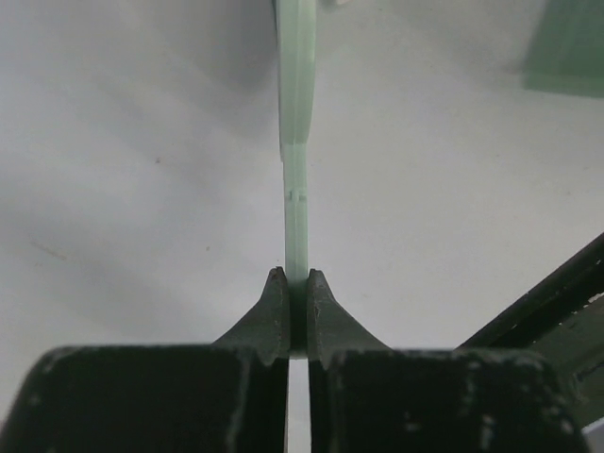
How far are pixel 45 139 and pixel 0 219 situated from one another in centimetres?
7.9

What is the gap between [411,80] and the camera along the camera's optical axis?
8.42 inches

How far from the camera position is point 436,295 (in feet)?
0.934

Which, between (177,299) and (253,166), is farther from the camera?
(177,299)

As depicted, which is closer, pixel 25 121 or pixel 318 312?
pixel 318 312

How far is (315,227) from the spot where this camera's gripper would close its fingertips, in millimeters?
113

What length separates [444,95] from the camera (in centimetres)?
21.7

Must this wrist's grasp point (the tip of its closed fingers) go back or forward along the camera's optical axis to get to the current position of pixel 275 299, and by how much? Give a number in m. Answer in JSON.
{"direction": "back", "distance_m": 0.039}

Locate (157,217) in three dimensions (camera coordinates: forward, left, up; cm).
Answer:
(26.1, 10.5, 0.9)

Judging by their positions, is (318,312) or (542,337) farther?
(542,337)

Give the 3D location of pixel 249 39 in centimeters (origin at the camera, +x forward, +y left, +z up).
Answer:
(20.7, 3.1, 10.7)

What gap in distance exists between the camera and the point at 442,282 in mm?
279

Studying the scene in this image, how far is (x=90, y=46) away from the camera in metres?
0.211

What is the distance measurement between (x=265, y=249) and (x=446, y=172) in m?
0.135

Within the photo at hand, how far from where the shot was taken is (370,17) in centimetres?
20.0

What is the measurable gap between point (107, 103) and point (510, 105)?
245 millimetres

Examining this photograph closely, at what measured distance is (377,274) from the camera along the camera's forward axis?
10.90 inches

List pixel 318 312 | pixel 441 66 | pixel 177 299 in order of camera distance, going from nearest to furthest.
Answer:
pixel 318 312 < pixel 441 66 < pixel 177 299

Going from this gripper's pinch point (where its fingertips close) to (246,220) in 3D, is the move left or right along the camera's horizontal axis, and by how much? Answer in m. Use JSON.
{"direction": "left", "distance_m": 0.039}

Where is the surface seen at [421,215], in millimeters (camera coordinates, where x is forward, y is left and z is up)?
(254, -80, 10)

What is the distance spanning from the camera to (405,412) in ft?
0.105

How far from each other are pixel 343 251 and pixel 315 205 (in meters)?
0.042

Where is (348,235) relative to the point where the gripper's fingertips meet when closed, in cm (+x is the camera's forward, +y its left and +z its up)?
(11.3, -3.3, 1.3)

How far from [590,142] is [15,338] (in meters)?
0.466

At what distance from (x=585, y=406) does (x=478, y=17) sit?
340 millimetres

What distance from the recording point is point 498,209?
0.250 m

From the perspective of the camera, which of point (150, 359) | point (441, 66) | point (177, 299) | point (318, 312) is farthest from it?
point (177, 299)
